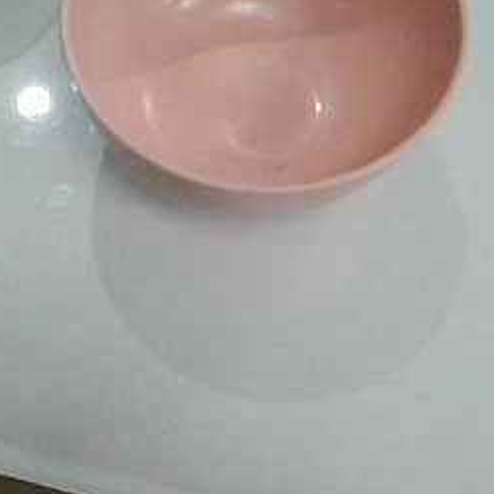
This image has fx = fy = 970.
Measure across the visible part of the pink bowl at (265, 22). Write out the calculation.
True size ≈ 13.2 cm
Edges: (62, 29), (463, 29)
Size in pixels = 463 − 62 = 401 px
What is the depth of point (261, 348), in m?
0.34
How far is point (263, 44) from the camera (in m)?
0.37
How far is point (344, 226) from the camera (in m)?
0.36
